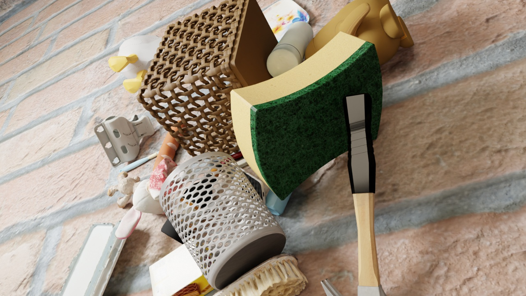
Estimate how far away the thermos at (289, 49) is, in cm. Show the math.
Edge pixels: (309, 24), (272, 76)
Physical span across the view ≈ 14.3 cm
Apparent span = sqrt((309 - 272)^2 + (76 - 24)^2) = 64 px
Focal length ≈ 380 px
Depth = focal length * physical span / apparent span = 380 * 14.3 / 64 = 84.9 cm
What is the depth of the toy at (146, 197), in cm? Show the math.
Edge pixels: (170, 157), (117, 238)
Physical span across the view ≈ 20.1 cm
Apparent span = sqrt((170 - 117)^2 + (238 - 157)^2) = 97 px
Depth = focal length * physical span / apparent span = 380 * 20.1 / 97 = 78.7 cm
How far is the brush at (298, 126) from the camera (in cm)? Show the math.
Edge pixels: (240, 150), (381, 74)
Physical span across the view ≈ 26.7 cm
Apparent span = sqrt((381 - 240)^2 + (150 - 74)^2) = 160 px
Depth = focal length * physical span / apparent span = 380 * 26.7 / 160 = 63.4 cm
